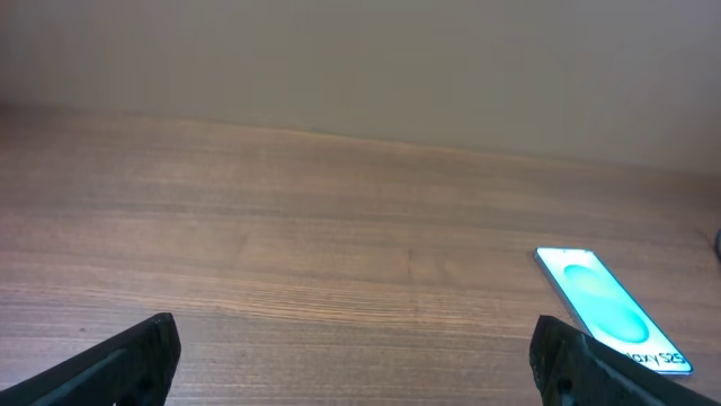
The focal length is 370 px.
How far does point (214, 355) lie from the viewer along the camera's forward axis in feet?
0.827

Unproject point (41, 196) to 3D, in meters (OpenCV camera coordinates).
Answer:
(-0.330, -0.008, 0.372)

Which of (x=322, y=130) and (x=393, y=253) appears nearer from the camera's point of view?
(x=393, y=253)

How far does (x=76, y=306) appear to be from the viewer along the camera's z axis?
0.889 feet

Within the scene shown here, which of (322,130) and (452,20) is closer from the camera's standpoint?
(452,20)

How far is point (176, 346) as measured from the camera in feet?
0.310

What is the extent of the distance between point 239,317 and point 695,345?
15.15 inches

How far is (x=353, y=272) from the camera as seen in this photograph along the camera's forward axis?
13.26 inches

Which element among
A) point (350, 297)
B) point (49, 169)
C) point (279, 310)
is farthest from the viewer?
point (49, 169)

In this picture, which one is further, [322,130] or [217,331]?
[322,130]

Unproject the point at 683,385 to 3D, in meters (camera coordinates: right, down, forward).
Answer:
(0.247, 0.139, 0.278)

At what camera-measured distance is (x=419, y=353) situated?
10.77 inches

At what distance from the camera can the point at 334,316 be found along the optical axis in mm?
293

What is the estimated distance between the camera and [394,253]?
36.8 centimetres

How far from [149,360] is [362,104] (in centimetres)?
53.4

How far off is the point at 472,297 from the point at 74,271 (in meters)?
0.339

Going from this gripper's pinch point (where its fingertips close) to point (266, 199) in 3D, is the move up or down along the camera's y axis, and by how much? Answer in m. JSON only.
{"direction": "up", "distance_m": 0.040}

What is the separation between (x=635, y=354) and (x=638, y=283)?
0.117m

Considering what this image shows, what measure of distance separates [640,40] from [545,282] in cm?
43.1

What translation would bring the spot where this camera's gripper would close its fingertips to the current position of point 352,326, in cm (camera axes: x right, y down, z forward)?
(-0.6, 6.2, 19.2)

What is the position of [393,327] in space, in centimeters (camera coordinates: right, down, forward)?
(2.6, 9.8, 29.1)

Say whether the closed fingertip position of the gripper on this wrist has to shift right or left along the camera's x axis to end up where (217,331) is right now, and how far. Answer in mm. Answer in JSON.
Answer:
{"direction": "left", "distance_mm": 105}

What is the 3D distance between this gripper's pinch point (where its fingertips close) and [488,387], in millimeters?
208

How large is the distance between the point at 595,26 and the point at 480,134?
0.216m

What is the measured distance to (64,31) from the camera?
1.661 feet

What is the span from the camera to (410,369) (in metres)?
0.262

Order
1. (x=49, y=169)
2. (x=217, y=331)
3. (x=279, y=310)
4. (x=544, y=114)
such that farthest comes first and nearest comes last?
(x=544, y=114) → (x=49, y=169) → (x=279, y=310) → (x=217, y=331)
